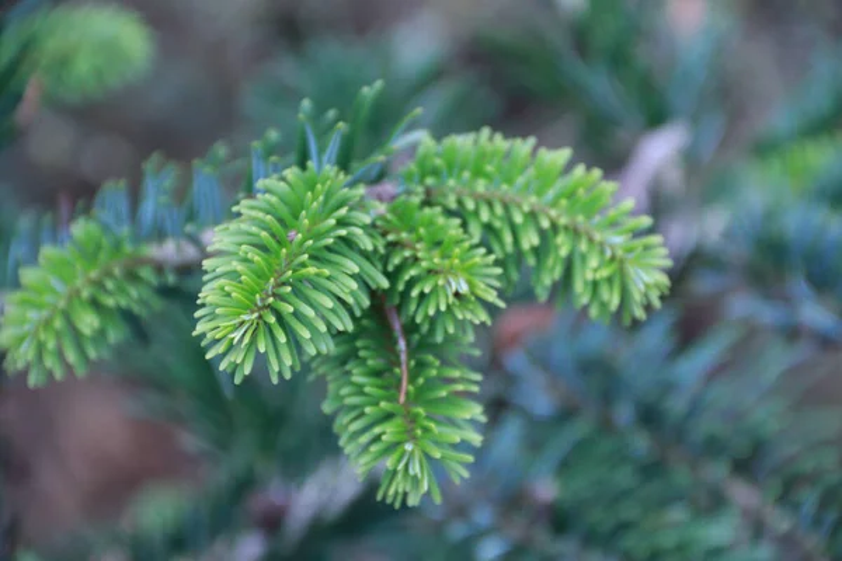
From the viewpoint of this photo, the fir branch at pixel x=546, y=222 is 0.219 m away.
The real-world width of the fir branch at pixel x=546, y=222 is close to 0.029 m.
